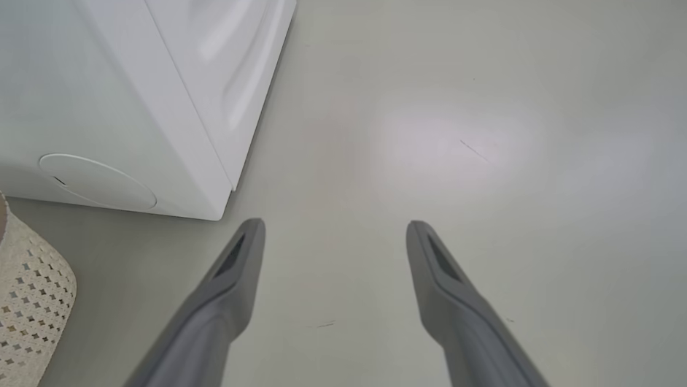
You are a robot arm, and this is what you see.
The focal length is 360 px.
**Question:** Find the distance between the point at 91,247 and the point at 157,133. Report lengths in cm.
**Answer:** 22.0cm

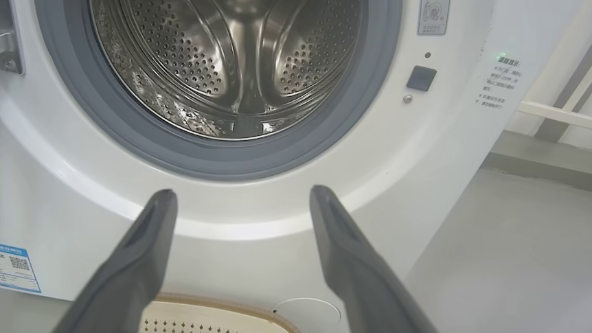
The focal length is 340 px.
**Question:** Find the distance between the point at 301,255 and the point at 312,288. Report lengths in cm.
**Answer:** 7.3cm

